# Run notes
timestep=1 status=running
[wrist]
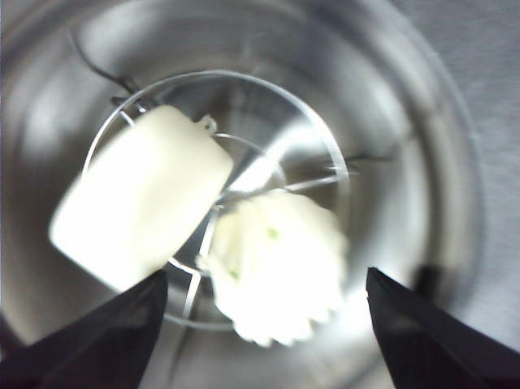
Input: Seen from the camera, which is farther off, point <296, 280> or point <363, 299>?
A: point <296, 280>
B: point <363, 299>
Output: B: point <363, 299>
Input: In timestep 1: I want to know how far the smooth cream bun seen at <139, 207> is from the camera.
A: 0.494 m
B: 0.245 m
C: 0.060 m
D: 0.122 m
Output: D: 0.122 m
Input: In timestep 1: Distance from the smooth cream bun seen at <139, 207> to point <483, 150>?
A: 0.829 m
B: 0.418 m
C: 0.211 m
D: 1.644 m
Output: C: 0.211 m
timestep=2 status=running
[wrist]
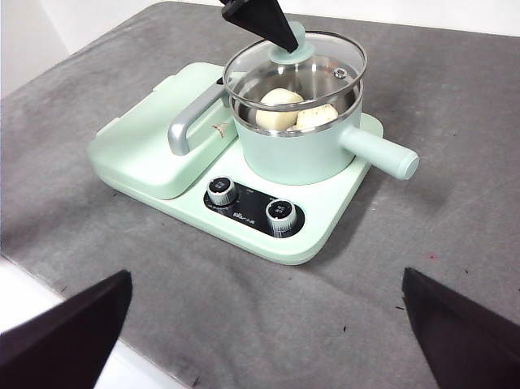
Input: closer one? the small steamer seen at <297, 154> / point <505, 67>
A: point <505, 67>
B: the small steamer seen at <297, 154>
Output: B: the small steamer seen at <297, 154>
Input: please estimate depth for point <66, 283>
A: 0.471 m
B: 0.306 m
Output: A: 0.471 m
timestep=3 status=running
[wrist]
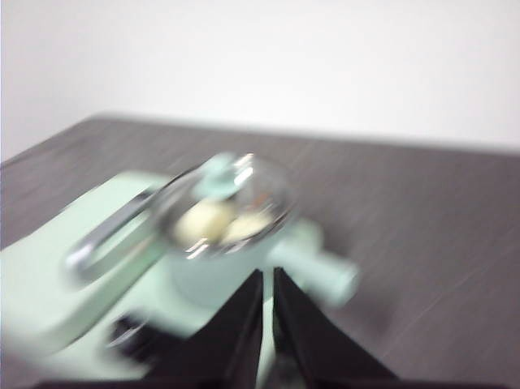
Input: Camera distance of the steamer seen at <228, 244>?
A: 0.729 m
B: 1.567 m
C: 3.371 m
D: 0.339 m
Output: D: 0.339 m
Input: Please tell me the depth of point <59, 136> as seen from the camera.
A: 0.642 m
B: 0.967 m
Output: B: 0.967 m
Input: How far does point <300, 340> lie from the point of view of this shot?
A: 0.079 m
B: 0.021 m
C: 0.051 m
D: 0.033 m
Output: A: 0.079 m
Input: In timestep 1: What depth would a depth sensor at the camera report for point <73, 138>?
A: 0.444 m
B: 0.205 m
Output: B: 0.205 m
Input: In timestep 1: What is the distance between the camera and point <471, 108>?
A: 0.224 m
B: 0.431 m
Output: A: 0.224 m
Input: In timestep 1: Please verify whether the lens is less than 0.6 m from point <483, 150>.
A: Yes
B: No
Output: A: Yes
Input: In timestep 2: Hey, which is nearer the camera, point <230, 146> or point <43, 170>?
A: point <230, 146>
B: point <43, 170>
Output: A: point <230, 146>
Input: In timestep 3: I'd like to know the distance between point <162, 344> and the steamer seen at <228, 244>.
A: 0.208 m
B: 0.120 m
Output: B: 0.120 m
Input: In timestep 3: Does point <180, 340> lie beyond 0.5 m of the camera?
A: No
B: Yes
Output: A: No
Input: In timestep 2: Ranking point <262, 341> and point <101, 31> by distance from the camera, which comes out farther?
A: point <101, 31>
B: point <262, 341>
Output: A: point <101, 31>
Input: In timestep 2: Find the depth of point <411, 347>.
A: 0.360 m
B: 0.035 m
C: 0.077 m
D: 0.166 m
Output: A: 0.360 m
